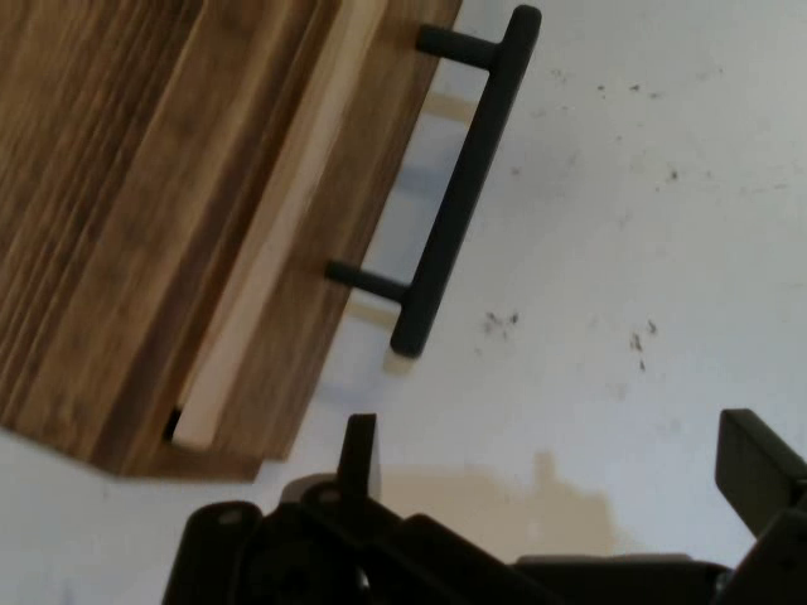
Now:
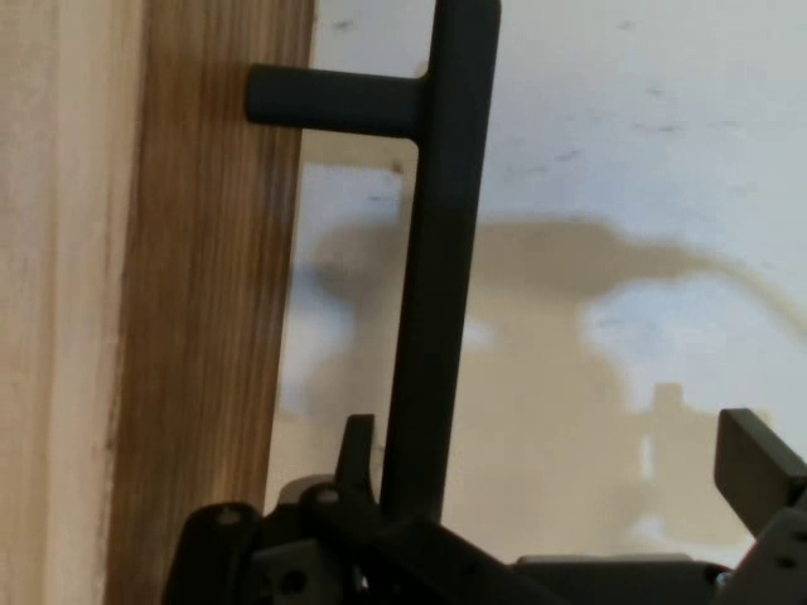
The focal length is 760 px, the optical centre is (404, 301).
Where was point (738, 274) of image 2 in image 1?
out of view
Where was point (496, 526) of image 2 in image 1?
[705, 395]
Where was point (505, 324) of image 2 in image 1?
[730, 275]
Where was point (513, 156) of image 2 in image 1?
[750, 182]
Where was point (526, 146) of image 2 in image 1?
[759, 178]
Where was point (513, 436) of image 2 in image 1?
[725, 342]
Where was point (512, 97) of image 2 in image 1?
[754, 150]
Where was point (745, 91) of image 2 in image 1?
out of view
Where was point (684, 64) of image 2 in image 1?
out of view
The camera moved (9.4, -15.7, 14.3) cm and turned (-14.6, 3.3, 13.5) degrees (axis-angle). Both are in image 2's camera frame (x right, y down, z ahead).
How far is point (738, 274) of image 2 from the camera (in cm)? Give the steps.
Match in image 1: out of view, so can't triangulate
Depth ≈ 23.1 cm
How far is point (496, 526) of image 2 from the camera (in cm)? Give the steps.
Match in image 1: (705, 395)
Lens distortion: small
Without the rotation = (705, 395) rotated by (14.6, -3.3, -13.5) degrees = (650, 135)
Disparity in y = 135 − 526 = -391 px
Pixels from centre = 135 − 301 = -166 px
Depth = (focal length × move down − pixels from centre × move ahead) / disparity = (760 × (-15.7) − (-166) × 14.3) / (-391) = (-11932 − (-2373.8)) / (-391) = -9558.2 / (-391) = 24.4 cm
